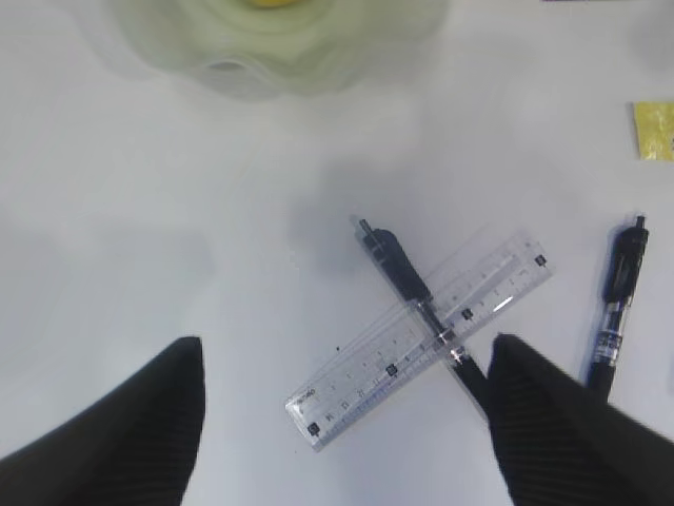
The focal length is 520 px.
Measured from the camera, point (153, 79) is 29.7 centimeters away.
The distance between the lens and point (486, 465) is 27.4 centimeters.
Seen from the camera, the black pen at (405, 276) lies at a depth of 28.3 centimeters.
